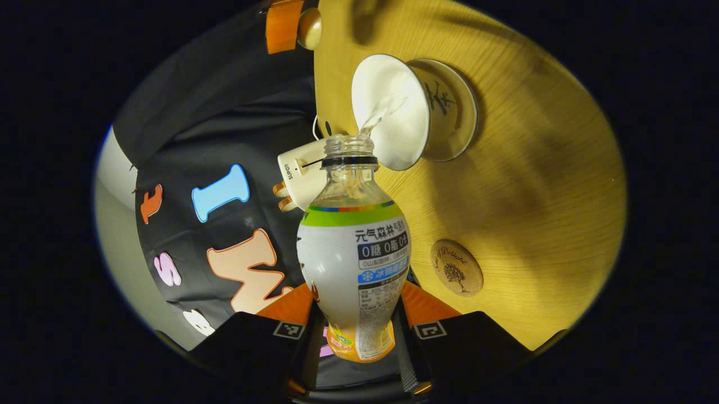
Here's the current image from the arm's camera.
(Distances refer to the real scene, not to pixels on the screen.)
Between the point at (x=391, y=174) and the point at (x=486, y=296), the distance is 0.247 meters.
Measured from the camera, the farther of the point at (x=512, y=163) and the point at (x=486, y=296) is the point at (x=486, y=296).
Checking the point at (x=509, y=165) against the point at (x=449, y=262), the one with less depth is the point at (x=509, y=165).
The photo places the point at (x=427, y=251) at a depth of 0.265 meters.
